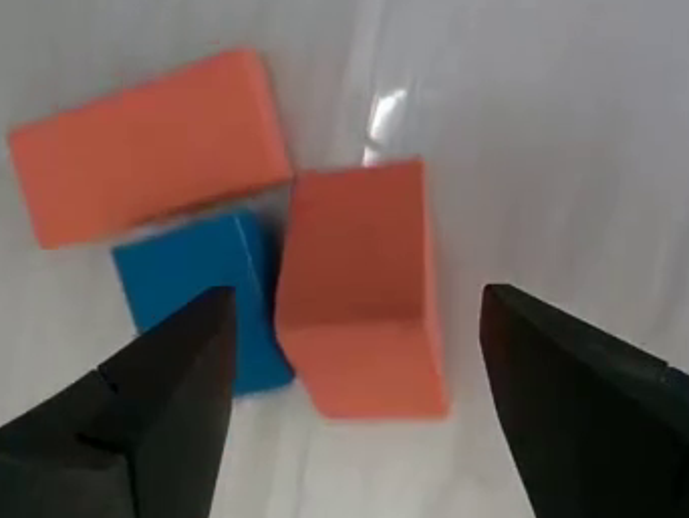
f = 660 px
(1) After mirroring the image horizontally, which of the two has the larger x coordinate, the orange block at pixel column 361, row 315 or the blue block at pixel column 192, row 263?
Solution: The blue block
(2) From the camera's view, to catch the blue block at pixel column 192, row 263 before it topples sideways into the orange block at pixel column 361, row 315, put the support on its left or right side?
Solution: Right
